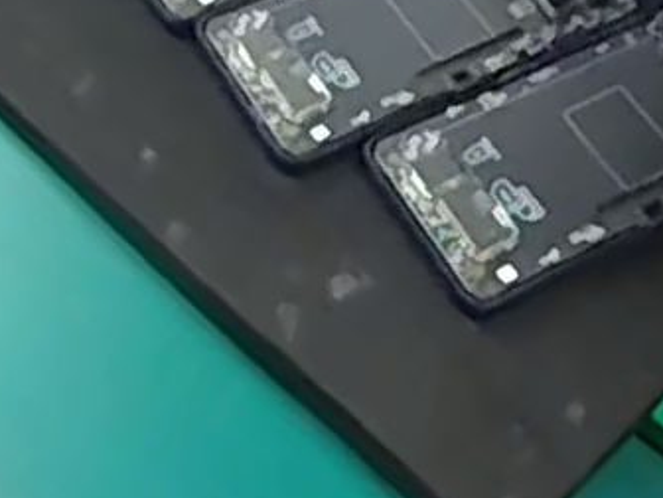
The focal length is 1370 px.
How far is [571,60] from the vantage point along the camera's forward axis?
1.616 feet

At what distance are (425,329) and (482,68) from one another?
10.6 cm

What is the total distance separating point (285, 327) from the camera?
44.8 cm

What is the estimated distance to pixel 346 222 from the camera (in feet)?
1.529

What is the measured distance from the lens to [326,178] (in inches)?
18.69

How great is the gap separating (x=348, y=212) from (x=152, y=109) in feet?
0.284

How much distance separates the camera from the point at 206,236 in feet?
1.548

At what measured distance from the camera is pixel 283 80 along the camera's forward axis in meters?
0.489

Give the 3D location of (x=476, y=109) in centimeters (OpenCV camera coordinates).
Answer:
(5.1, -4.9, 48.2)

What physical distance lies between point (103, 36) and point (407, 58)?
0.387ft

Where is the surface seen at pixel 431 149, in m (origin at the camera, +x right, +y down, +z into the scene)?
(0.034, -0.034, 0.471)

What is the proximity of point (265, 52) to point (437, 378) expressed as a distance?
139 millimetres

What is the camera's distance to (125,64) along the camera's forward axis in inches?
20.33

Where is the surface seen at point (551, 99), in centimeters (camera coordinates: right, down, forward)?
(7.9, -5.3, 48.3)

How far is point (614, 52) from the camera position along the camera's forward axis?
1.619 ft

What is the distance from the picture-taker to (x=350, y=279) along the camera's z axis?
45.6cm

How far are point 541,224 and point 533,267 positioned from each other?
16 millimetres

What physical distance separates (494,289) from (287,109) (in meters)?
0.100

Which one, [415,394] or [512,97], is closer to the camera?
[415,394]

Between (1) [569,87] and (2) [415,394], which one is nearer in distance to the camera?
(2) [415,394]

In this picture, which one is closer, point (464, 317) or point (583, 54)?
point (464, 317)
